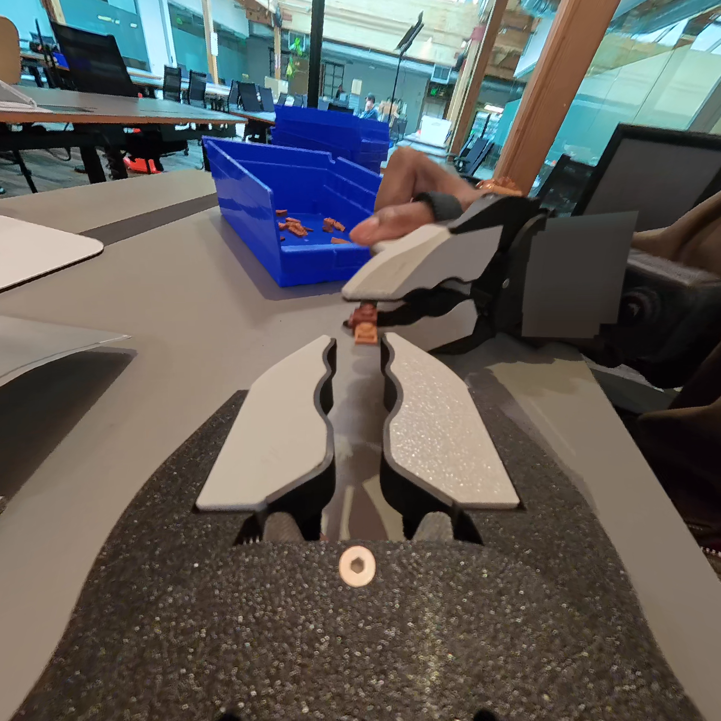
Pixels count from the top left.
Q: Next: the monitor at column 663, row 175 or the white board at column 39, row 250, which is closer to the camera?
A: white board
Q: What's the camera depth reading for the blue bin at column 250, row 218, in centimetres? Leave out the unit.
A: 35.7
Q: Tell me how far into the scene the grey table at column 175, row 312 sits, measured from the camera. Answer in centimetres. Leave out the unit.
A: 27.9
